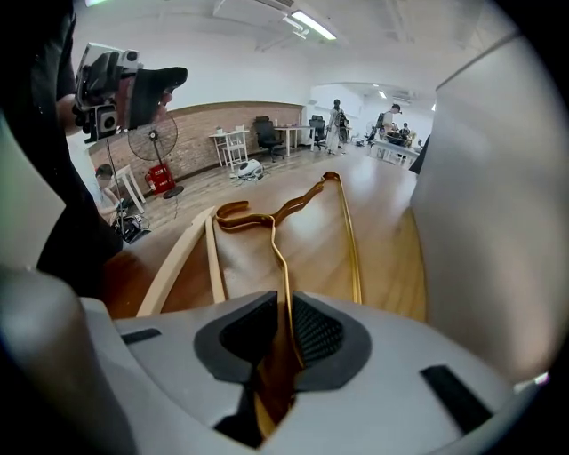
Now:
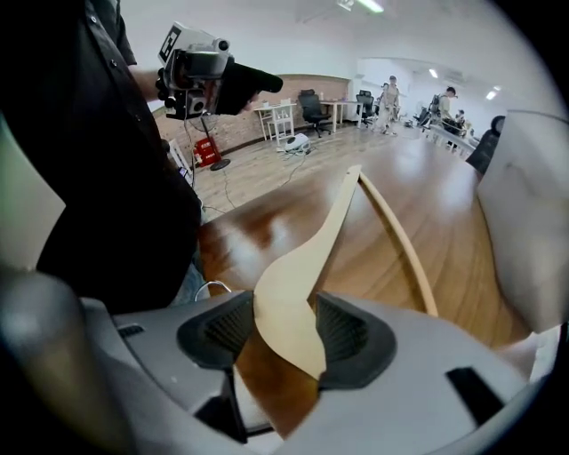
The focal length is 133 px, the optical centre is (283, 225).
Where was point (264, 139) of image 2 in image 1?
[220, 165]
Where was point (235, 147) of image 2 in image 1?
[189, 173]
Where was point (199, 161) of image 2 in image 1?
[153, 188]
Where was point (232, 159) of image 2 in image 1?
[186, 186]
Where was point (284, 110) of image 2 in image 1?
[238, 136]
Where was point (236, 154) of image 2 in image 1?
[190, 180]
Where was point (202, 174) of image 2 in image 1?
[155, 202]
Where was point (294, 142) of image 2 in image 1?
[247, 168]
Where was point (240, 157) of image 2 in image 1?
[194, 184]
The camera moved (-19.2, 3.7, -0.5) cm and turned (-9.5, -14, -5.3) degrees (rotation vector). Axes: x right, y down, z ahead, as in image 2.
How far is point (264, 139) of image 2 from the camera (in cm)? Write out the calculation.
Same point in image 1: (220, 165)
Lens distortion: too large to triangulate
Estimated depth ~ 288.6 cm
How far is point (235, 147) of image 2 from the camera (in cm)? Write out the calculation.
Same point in image 1: (189, 173)
Lens distortion: too large to triangulate
Estimated depth ~ 266.1 cm
